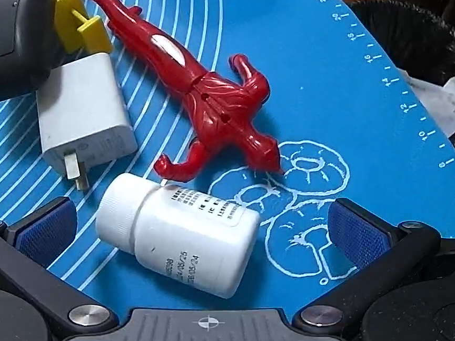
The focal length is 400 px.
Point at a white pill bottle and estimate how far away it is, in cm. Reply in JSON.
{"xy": [179, 233], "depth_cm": 13.8}
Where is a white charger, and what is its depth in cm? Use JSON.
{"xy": [83, 118], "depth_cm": 18.2}
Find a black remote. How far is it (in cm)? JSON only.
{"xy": [18, 1], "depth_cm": 18.9}
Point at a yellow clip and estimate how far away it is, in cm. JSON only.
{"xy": [79, 22], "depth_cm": 22.4}
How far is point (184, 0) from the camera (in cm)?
26.6
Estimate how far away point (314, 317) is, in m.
0.058
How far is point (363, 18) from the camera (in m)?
0.534
